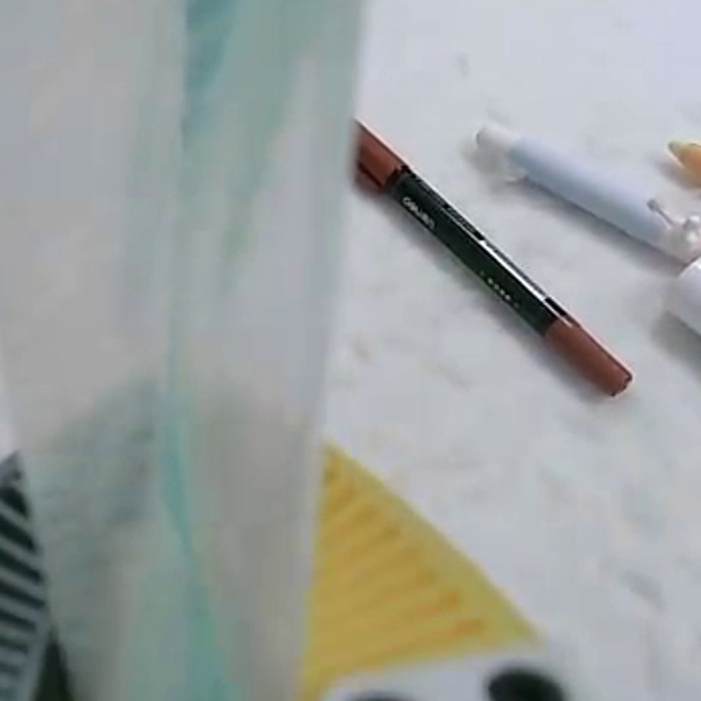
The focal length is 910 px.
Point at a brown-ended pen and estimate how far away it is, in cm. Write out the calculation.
Location: (380, 170)
Opposite edges: (358, 152), (626, 386)
Apparent size = √((626 − 358)² + (386 − 152)²) = 356 px
Actual size ≈ 11.6 cm
Distance from the camera = focal length × actual size / apparent size = 910 × 11.6 / 356 = 29.7 cm
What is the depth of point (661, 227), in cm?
29.2
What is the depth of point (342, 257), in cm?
29.9
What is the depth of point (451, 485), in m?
0.249
